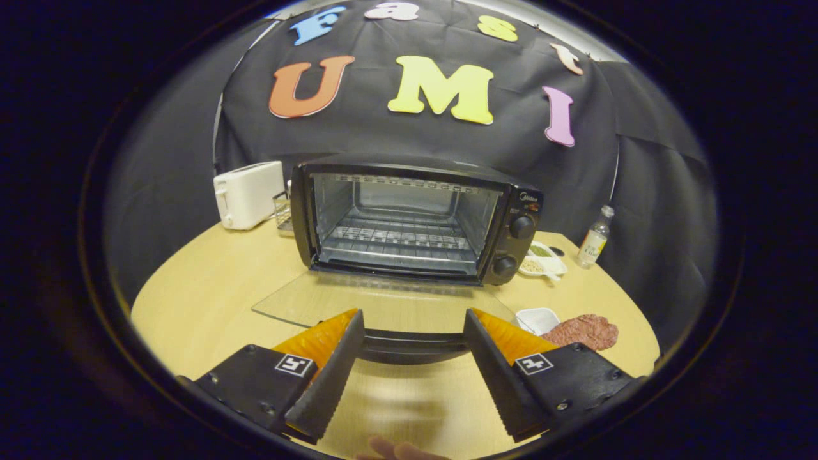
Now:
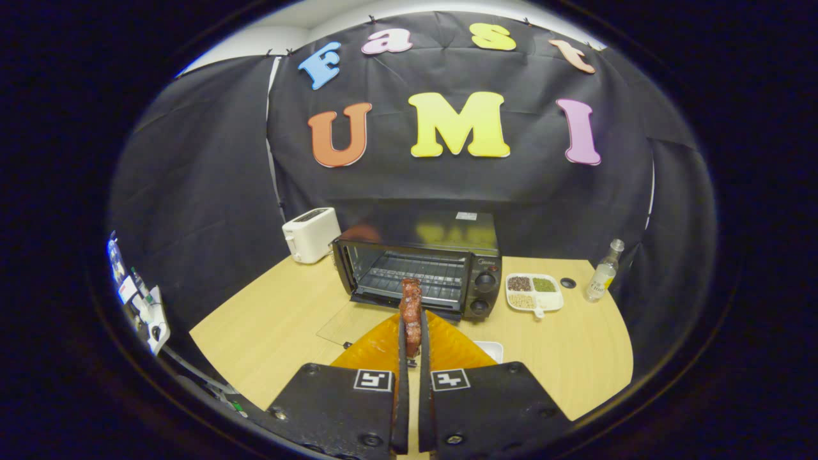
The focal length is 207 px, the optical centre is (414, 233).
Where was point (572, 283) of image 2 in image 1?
[560, 252]
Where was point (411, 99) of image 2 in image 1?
[400, 59]
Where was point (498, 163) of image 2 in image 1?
[478, 130]
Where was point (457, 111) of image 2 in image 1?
[446, 76]
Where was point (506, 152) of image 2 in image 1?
[489, 120]
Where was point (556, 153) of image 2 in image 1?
[537, 129]
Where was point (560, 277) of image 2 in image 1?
[547, 245]
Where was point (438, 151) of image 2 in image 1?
[418, 108]
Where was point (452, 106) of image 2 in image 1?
[442, 71]
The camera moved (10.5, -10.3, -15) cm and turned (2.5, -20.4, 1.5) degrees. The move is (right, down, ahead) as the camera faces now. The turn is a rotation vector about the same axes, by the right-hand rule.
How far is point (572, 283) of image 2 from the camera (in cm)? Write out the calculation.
Same point in image 1: (560, 252)
Lens distortion: too large to triangulate
Depth ≈ 45.9 cm
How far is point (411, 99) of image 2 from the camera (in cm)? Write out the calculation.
Same point in image 1: (400, 59)
Lens distortion: too large to triangulate
Depth ≈ 62.2 cm
